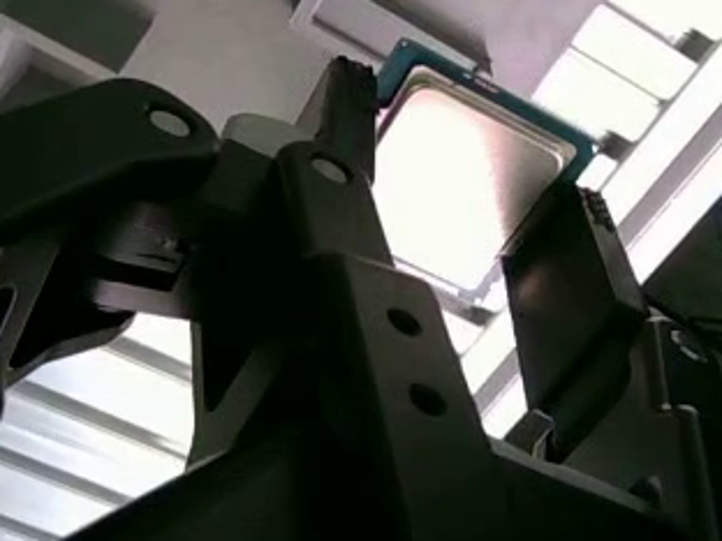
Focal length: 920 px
Depth estimate for the spot at pixel (271,17), please. (in millimeters)
264 millimeters
In this picture, how far from the camera is the cpu near (468,188), in millimeters?
152 millimeters
Is the spot at pixel (1,130) nearer to the point the photo was taken from than the spot at pixel (575,398)? (Y/N)
Y
distance camera the spot at pixel (369,408)
(in millimeters)
79 millimeters
In three-dimensional space, how far apart are the spot at pixel (575,398) and the cpu near (468,188), in millimeters?
42 millimeters
How far back from the lens is the spot at pixel (357,431), in millimeters?
79 millimeters
